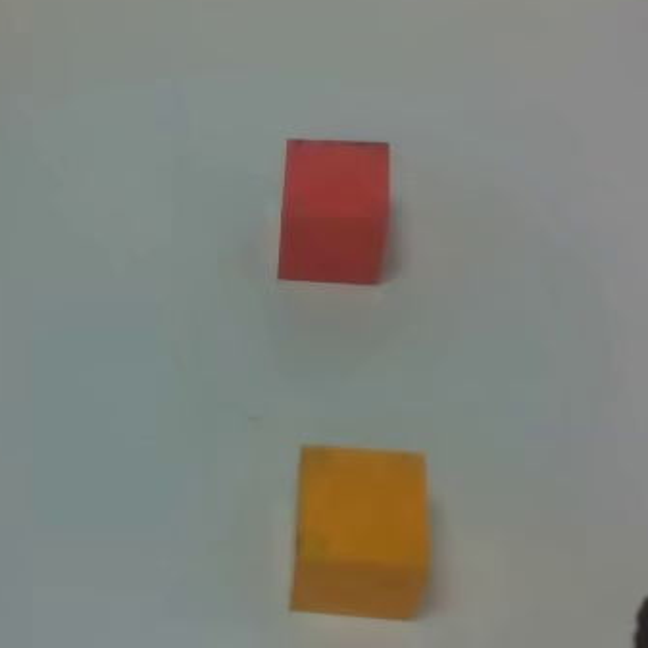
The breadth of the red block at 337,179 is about 0.039 m.
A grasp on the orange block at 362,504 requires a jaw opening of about 0.040 m.
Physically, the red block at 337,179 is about 0.055 m in length.
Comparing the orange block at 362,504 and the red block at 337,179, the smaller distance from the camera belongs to the orange block.
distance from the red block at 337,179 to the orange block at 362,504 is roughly 0.142 m
